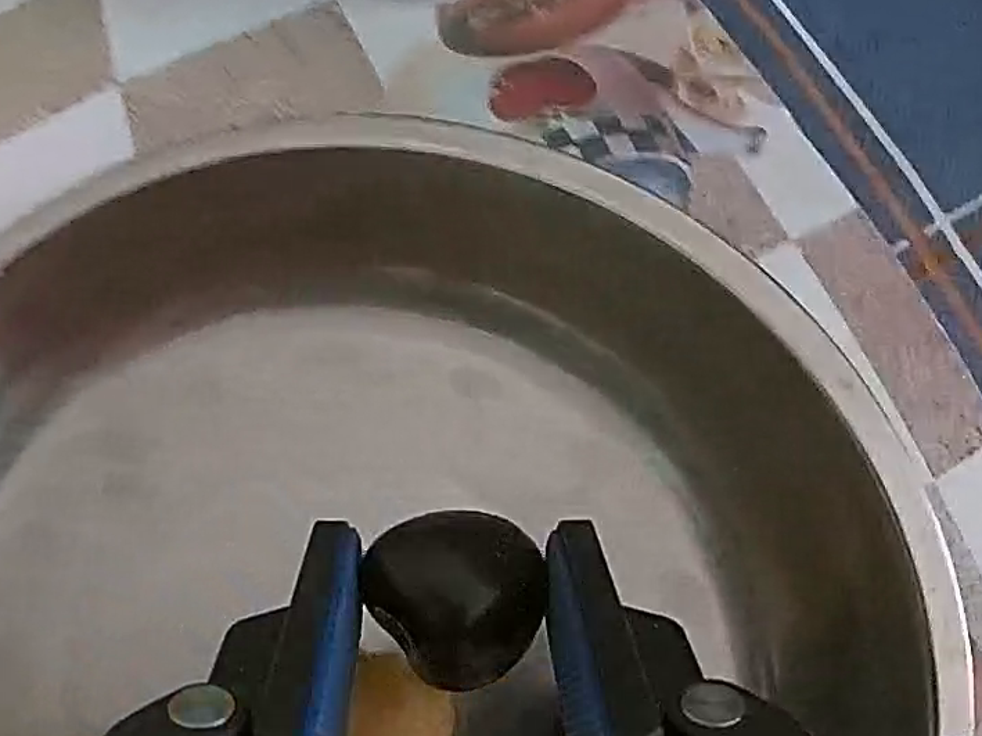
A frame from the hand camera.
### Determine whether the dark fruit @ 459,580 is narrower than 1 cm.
nope

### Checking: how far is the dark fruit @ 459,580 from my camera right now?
Its depth is about 11 cm.

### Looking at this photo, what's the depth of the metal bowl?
Maybe 18 cm.

